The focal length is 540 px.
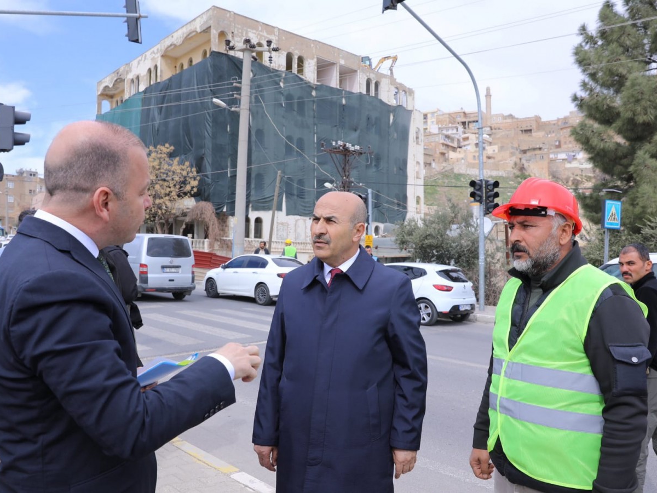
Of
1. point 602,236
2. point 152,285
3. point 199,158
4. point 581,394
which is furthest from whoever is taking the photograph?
point 199,158

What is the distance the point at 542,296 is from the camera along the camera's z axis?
7.89 ft

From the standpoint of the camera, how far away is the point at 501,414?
2.42m

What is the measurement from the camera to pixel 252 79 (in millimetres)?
39889

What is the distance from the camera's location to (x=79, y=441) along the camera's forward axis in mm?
1524

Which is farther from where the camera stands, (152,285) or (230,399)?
(152,285)

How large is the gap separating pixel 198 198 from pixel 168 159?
3.59 m

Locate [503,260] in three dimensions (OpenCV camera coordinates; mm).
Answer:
(6143, 489, 19094)

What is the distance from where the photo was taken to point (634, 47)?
19394 mm

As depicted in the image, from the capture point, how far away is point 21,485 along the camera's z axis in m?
1.52

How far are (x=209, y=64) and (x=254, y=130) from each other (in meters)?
5.49

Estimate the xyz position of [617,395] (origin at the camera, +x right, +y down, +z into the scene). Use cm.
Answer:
(110, 56, 207)

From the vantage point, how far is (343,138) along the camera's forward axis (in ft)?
150

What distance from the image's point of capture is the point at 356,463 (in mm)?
2513

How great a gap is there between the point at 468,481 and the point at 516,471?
235 centimetres

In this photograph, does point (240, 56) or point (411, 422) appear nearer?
point (411, 422)

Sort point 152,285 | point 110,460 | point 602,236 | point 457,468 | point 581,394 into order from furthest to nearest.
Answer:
point 602,236 → point 152,285 → point 457,468 → point 581,394 → point 110,460

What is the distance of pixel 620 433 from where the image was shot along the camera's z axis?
2064mm

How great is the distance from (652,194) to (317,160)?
2983cm

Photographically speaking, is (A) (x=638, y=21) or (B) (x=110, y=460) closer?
(B) (x=110, y=460)

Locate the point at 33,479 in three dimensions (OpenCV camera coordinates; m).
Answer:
(-0.82, 0.64, 1.51)

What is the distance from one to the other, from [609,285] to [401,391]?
1.05m

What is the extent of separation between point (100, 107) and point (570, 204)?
59.1m
